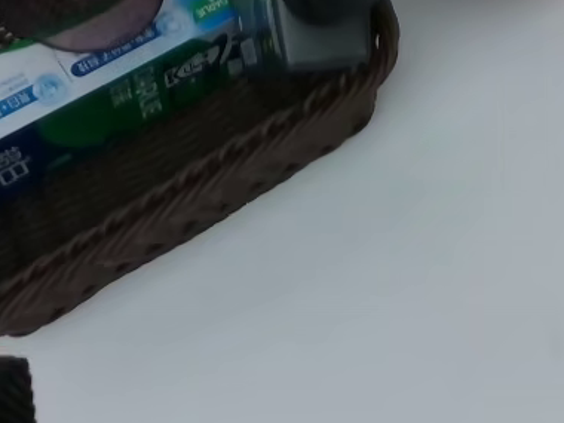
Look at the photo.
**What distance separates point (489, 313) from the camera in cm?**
41.8 cm

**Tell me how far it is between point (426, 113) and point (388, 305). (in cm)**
9.5 cm

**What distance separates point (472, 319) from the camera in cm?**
41.9 cm

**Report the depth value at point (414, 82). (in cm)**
44.4 cm

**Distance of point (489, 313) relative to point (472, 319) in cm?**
0.8 cm

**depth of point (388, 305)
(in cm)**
43.2 cm

